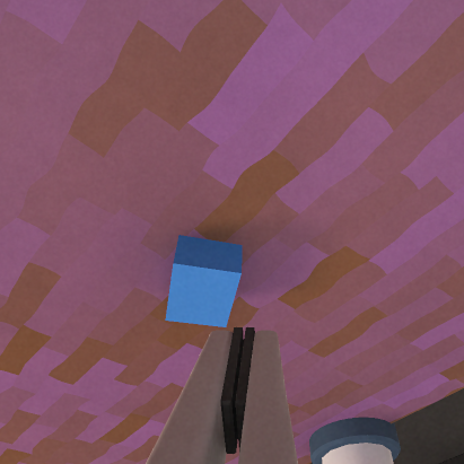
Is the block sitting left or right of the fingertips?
Left

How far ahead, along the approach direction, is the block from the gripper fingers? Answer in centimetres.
Around 12.3cm

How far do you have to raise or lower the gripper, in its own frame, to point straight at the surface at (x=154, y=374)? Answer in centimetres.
Down: 18.0cm

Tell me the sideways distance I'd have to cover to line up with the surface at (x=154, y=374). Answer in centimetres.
Left: 9.8cm

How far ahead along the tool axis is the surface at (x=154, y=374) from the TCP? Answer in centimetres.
Around 17.1cm

